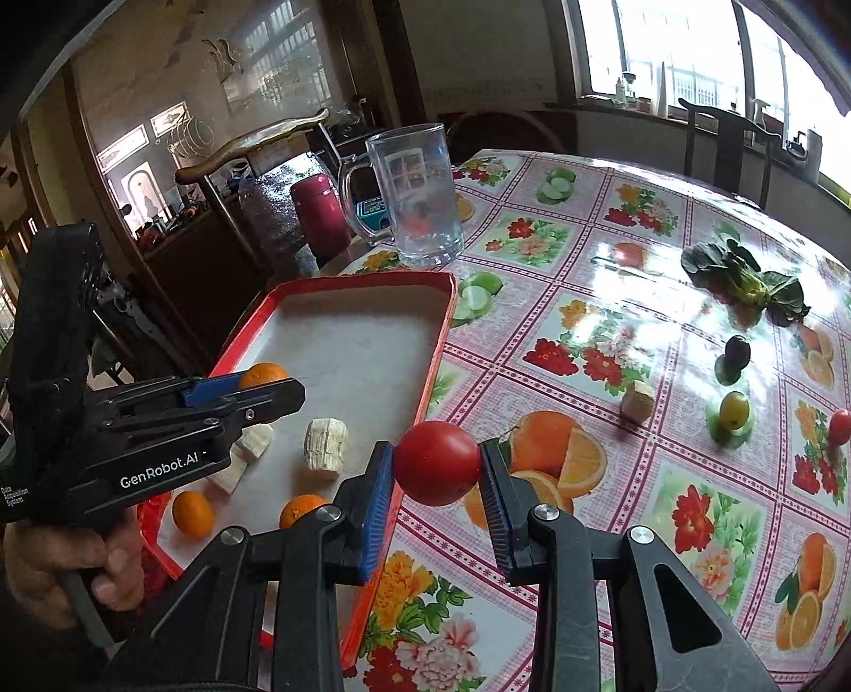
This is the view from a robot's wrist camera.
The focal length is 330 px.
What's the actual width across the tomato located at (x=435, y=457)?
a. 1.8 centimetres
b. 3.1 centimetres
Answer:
b
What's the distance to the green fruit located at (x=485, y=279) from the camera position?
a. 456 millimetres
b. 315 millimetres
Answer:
b
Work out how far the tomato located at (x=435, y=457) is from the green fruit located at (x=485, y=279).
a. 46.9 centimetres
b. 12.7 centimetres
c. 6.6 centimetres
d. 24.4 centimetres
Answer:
d
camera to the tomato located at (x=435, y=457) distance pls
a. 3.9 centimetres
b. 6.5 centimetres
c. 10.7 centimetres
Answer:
c
